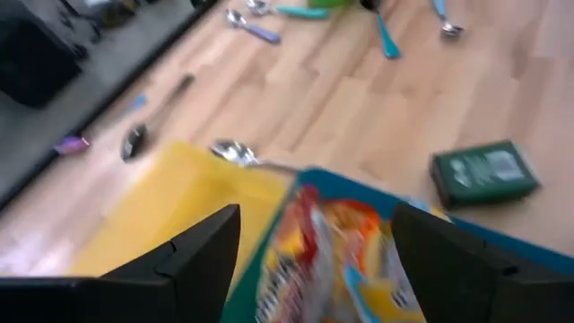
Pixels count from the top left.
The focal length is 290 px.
[request] camera to the spot at 393,51 distance pls
A rough figure will do.
[reply] ~452 mm
[request] farther from camera: the spot at 360,87 or the spot at 475,119?
[reply] The spot at 360,87
[request] Has the spot at 509,258 got more than 100 mm of space between it and the camera?
[reply] No
[request] The spot at 509,258 to the spot at 475,119, how far? A rough figure will do.
[reply] ~355 mm
[request] How far is the spot at 384,247 from me, looking through this camera? A rough figure will do.
[reply] ~248 mm
[request] How far does the spot at 140,170 lie from the point of view of this shot? A rough figure will do.
[reply] ~450 mm
[request] distance camera the spot at 466,292
A rough figure will do.
[reply] ~67 mm
